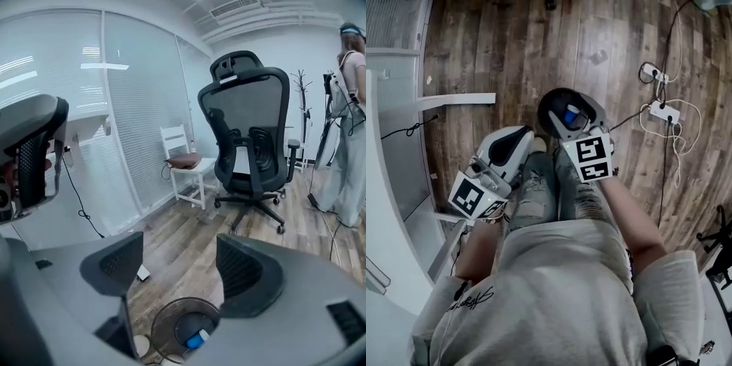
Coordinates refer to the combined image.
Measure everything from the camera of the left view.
How far away from the viewer does point [168, 236] sit?
The depth is 898 millimetres.
What is the depth value of the black office chair at [248, 131]?
The black office chair at [248, 131] sits about 567 millimetres away.
Could you estimate how much farther point [260, 226] is from the camera than point [236, 153]?
Point [260, 226] is farther by 205 millimetres.
Which would the camera see as farther away: point [205, 90] or point [193, 220]?
Point [193, 220] is further away.
Measure the straight-line distance from point [236, 153] to the black office chair at [248, 131].
The distance is about 144 millimetres.
how far is point [193, 220] from point [168, 236] in real life
Roughly 272 millimetres in a straight line.
